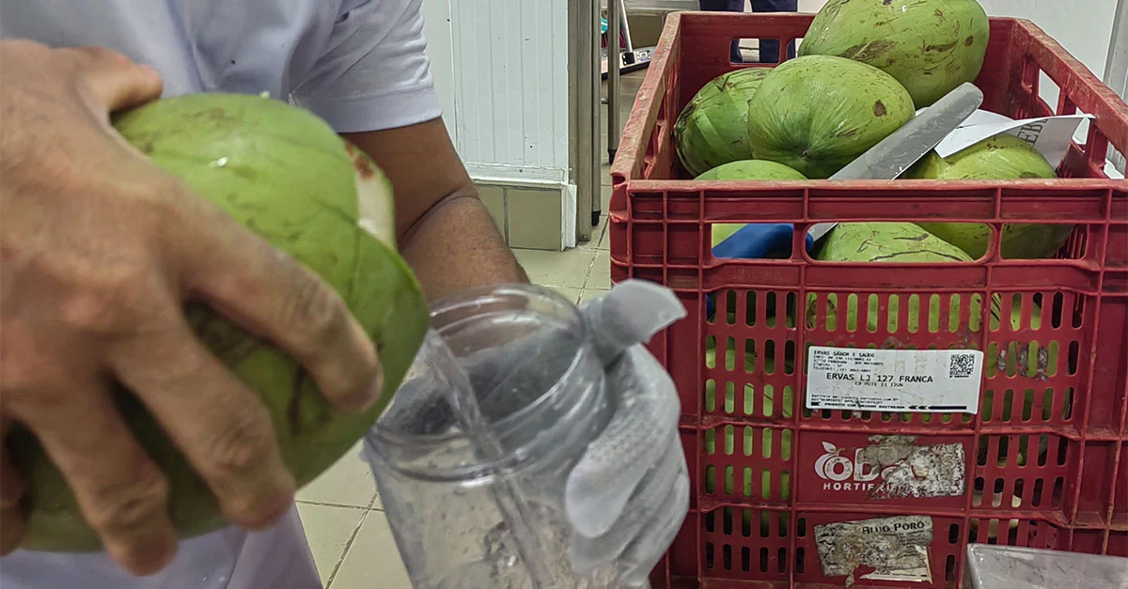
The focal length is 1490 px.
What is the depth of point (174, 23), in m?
0.881
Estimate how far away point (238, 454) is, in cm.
65.8
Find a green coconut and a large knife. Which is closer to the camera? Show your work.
Green coconut: pixel (293, 219), depth ≈ 69.6 cm
Large knife: pixel (910, 141), depth ≈ 118.6 cm
Compare the depths: 69.6 < 118.6
Closer: green coconut
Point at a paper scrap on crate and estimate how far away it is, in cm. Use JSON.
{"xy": [1025, 129], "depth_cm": 119.6}
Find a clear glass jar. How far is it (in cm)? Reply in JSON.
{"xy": [491, 443], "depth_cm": 76.9}
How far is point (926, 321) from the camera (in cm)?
105.2
